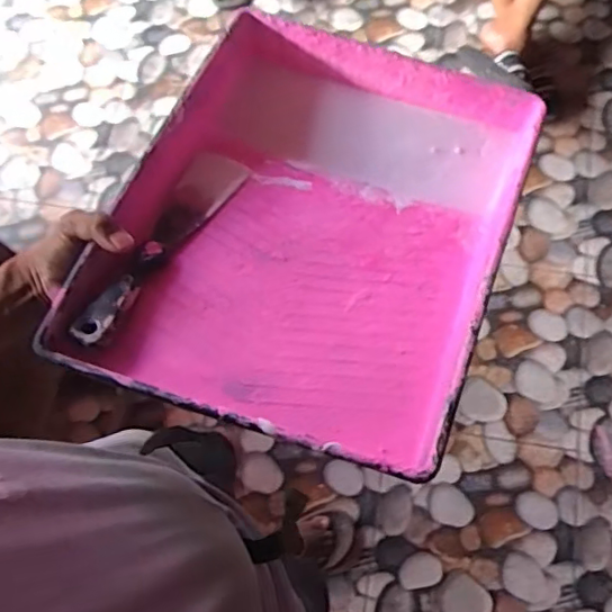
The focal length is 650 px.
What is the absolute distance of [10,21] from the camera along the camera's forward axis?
179.2 cm

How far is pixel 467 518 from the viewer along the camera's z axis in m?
1.376

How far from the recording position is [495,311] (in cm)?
152.2

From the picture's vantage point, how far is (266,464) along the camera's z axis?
143.8 cm

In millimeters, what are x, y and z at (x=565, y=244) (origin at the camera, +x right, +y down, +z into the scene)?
(623, -147, 1570)

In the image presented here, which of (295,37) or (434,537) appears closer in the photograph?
(295,37)

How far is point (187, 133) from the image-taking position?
0.525 m

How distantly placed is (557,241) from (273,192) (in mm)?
1213

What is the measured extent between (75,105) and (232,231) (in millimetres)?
1422

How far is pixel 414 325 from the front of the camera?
0.474 meters

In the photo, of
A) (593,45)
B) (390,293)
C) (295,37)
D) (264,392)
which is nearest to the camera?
(264,392)

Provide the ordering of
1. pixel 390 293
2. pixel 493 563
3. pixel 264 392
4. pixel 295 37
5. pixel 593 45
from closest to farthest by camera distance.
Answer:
1. pixel 264 392
2. pixel 390 293
3. pixel 295 37
4. pixel 493 563
5. pixel 593 45

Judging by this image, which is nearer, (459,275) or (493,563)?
(459,275)

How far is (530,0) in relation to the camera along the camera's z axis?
1533 millimetres

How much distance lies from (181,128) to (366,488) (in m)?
1.051

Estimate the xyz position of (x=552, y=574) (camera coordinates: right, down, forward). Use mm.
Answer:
(505, 549, 1337)

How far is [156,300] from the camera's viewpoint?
0.480 metres

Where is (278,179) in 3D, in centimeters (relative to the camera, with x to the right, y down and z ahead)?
(-2.3, -10.7, 55.2)

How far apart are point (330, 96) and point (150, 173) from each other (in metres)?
0.190

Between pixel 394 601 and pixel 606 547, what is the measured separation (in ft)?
1.485

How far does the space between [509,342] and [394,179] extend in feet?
3.330

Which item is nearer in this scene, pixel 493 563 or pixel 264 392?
pixel 264 392

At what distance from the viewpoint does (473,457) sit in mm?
1413
